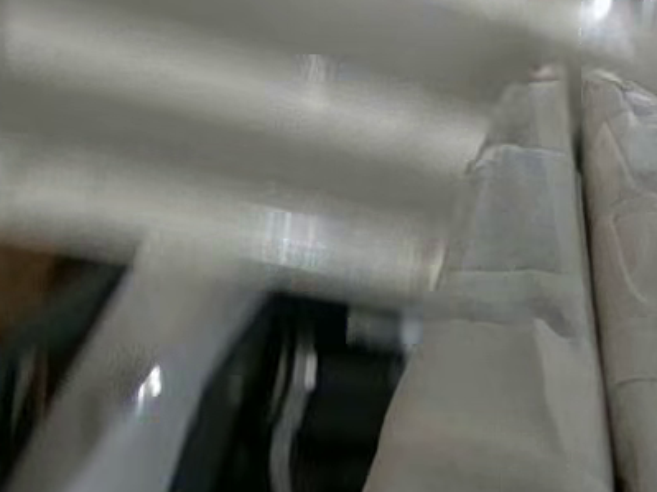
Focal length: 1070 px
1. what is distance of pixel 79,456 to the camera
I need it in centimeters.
Roughly 80.0 cm
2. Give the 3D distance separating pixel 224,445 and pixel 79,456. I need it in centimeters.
Roughly 10.2 cm
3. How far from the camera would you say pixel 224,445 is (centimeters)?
Roughly 83.1 cm
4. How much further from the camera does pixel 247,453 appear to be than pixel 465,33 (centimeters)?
Roughly 36.6 cm
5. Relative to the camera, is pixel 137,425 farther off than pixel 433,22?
Yes
